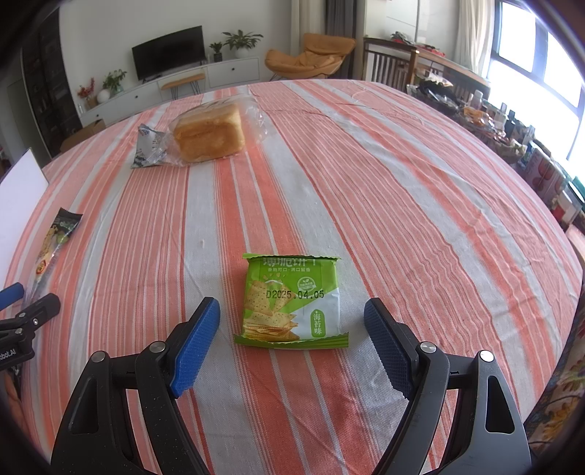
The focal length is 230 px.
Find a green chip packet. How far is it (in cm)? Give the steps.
Pixel: (291, 296)
Edge pixels: (244, 300), (338, 303)
Size in the image = √((338 − 244)² + (303 − 300)²) = 94 px
Real size ≈ 4.9 cm
Depth = focal length × real size / size in the image = 230 × 4.9 / 94 = 12.0 cm
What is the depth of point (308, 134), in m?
0.252
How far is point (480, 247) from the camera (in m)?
0.142
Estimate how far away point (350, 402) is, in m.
0.087
